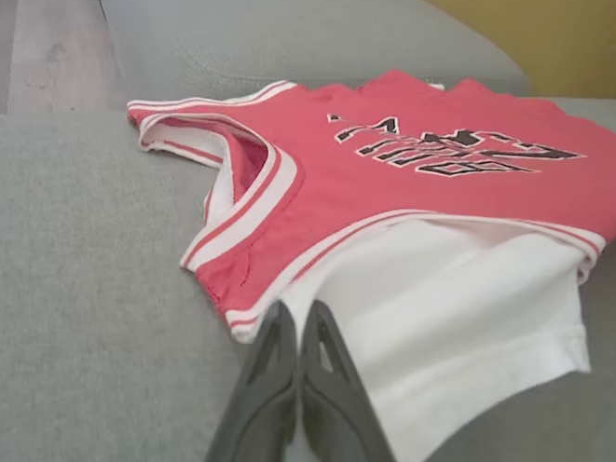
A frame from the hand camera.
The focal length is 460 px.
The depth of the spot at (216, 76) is 546 millimetres.
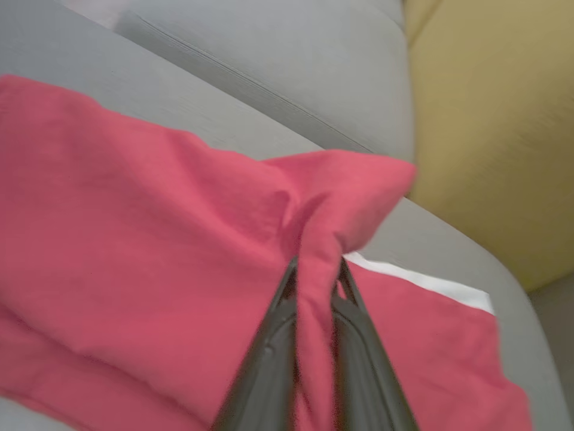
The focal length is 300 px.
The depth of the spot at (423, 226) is 364 millimetres.
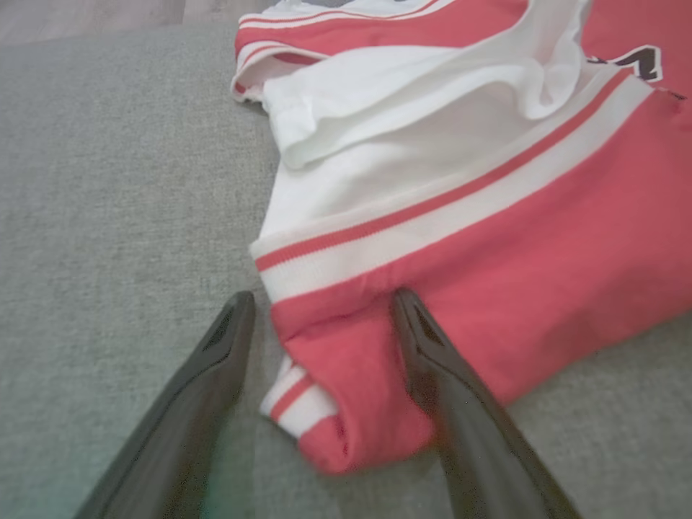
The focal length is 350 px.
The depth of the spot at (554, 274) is 96 millimetres.
